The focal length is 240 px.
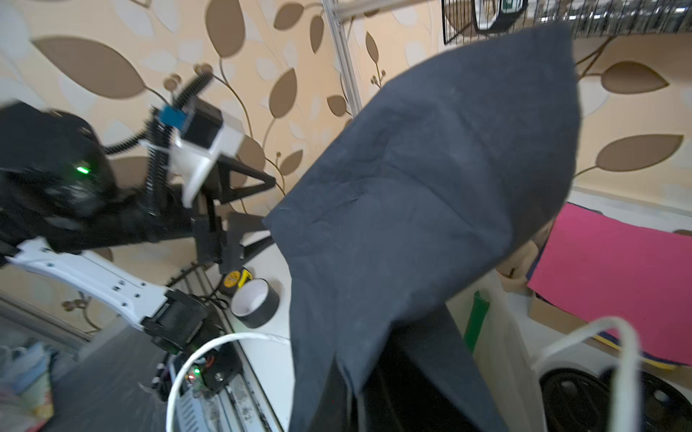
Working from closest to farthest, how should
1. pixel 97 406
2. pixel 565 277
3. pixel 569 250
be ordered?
pixel 565 277 < pixel 569 250 < pixel 97 406

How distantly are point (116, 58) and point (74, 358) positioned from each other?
0.66 m

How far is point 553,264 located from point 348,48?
809 mm

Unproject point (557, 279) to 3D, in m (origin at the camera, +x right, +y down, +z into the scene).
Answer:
(0.302, 0.098, 0.362)

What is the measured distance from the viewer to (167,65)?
1.838ft

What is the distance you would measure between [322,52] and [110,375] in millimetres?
972

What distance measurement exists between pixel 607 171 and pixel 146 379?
40.95 inches

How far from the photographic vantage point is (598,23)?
30.5 centimetres

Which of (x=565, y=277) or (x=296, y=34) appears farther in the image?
(x=296, y=34)

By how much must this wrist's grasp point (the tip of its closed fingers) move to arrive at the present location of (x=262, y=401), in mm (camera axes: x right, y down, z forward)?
(-155, 254, 315)

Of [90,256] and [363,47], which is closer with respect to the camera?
[90,256]

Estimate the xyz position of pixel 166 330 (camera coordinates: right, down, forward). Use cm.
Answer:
(-30.6, 18.4, 39.3)

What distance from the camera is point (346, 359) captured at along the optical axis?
0.07 m

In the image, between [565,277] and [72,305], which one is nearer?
[565,277]

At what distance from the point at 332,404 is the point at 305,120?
863 mm

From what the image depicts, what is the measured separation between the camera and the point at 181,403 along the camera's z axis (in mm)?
436

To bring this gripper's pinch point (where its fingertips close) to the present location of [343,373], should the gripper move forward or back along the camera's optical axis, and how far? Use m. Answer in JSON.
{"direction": "back", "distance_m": 0.023}

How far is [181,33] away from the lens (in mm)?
560

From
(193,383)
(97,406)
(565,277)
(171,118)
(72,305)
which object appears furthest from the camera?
(72,305)

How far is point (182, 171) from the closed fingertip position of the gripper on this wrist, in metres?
0.23

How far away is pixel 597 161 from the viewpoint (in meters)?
0.51

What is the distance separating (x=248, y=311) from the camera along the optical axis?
523 mm

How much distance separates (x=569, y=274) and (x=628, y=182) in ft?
1.02

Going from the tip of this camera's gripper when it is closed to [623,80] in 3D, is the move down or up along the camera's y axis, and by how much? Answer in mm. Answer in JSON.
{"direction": "up", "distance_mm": 263}

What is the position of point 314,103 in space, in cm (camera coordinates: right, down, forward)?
(-13.8, -34.7, 84.4)

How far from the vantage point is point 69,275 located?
361mm

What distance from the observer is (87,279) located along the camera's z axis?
1.212 feet
